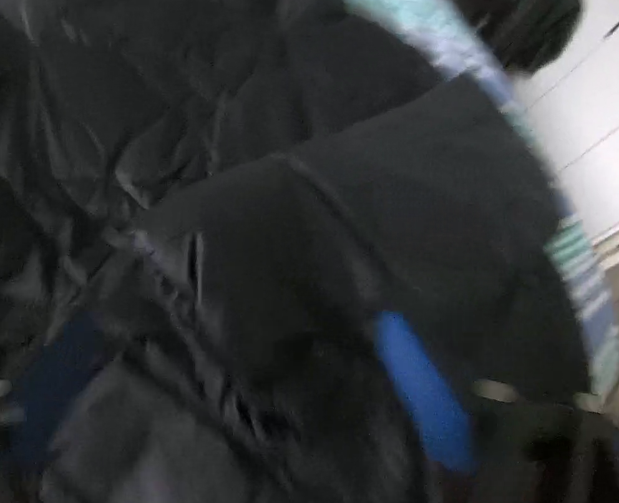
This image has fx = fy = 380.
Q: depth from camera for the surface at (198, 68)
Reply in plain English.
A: 0.24m, roughly.
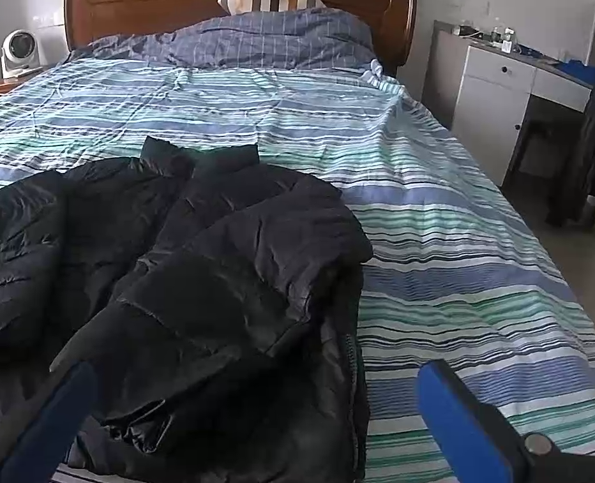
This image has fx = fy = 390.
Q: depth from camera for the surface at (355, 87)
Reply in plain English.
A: 1.35m, roughly.
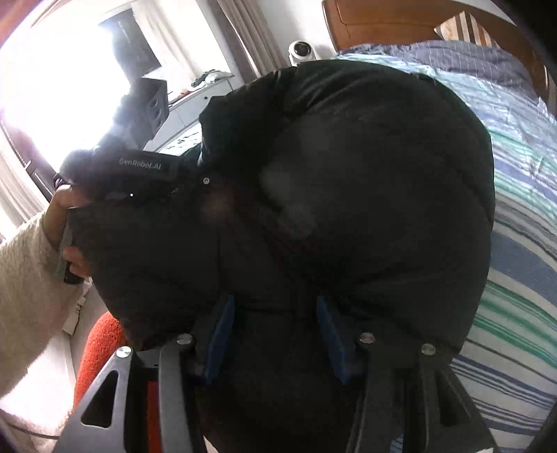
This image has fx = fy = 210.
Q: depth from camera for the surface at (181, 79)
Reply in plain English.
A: 1.76m, roughly.
